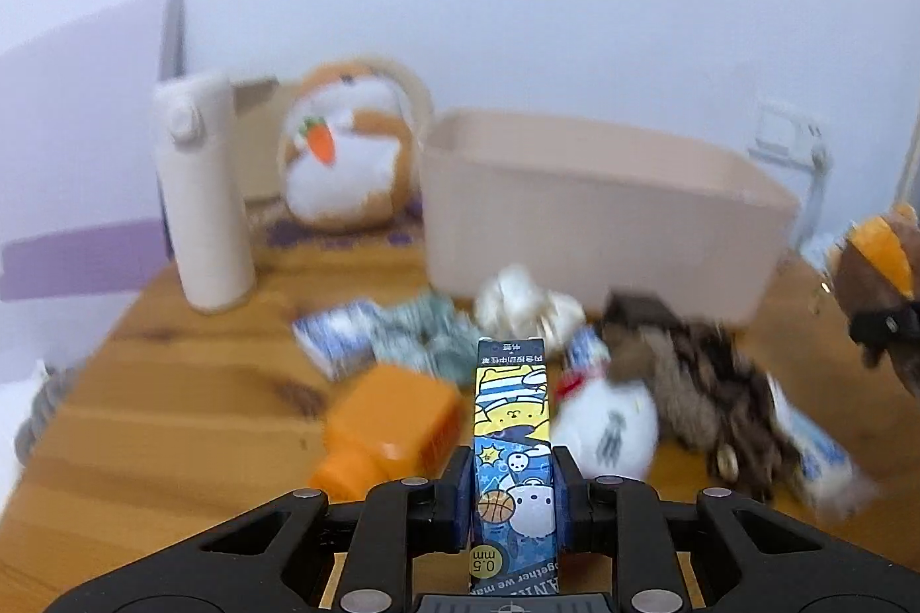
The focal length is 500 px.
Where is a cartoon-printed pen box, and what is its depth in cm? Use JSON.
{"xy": [514, 541], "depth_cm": 11.4}
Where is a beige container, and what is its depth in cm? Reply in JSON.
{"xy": [599, 207], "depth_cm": 31.0}
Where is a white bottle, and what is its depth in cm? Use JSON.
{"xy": [191, 108], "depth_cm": 25.1}
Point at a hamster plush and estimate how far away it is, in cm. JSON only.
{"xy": [353, 123], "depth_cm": 40.4}
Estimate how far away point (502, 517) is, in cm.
11.8
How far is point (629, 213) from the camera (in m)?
0.312
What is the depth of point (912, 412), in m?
0.317
